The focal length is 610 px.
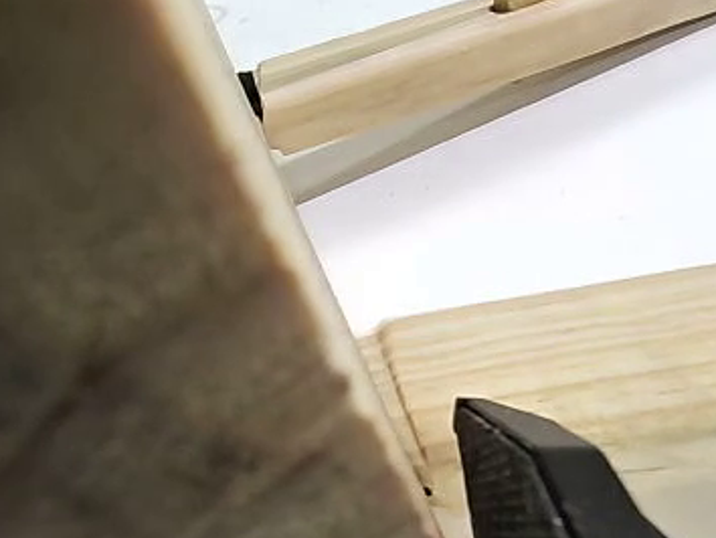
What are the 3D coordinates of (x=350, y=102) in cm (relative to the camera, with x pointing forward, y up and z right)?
(22.6, 5.7, -0.3)

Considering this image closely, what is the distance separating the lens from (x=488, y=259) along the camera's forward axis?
0.180 m

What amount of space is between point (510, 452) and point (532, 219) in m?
0.128

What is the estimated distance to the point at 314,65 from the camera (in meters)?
0.231

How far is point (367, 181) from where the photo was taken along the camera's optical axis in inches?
8.78

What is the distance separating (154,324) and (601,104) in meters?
0.220

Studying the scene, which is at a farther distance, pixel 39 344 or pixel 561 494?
pixel 561 494

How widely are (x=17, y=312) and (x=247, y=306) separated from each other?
0.049ft

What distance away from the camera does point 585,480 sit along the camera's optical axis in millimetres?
66

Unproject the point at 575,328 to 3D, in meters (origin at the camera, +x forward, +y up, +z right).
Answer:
(0.130, -0.013, 0.045)

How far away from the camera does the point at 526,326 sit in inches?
5.26

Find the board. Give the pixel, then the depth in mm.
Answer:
(49, 294), 38 mm

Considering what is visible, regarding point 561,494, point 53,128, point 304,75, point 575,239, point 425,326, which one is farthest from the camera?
point 304,75

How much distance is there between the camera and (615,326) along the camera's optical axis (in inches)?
5.08

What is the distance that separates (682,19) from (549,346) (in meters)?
0.185

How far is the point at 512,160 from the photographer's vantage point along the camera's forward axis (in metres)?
0.215

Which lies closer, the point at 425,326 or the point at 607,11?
the point at 425,326

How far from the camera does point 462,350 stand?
13.1 cm
